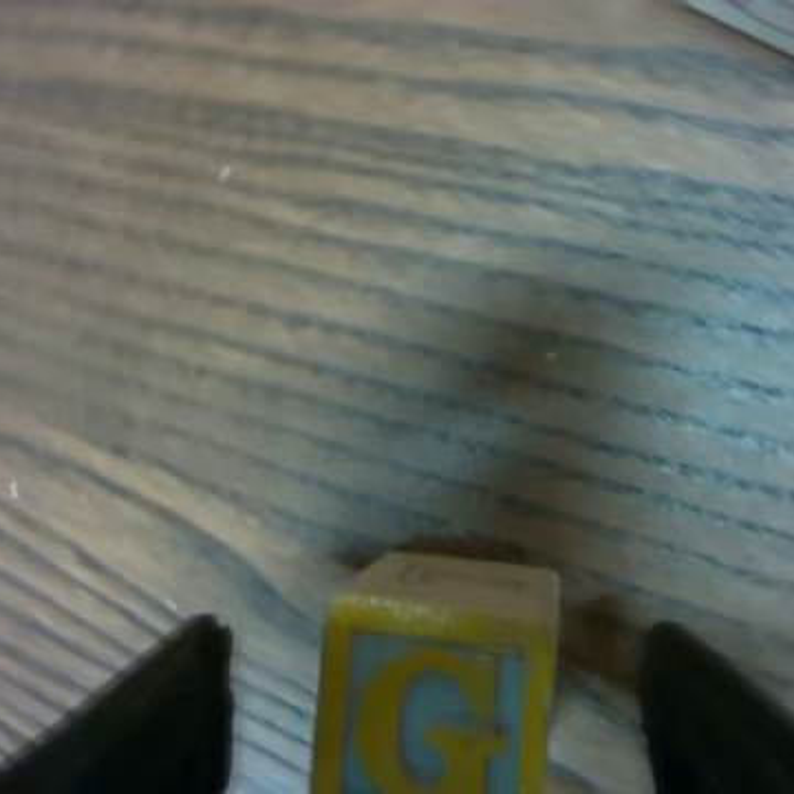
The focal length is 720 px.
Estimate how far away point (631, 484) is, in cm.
11.6
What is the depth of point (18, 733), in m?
0.13
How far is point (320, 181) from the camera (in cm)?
12.7
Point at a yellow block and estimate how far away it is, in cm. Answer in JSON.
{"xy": [442, 620], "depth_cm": 8.8}
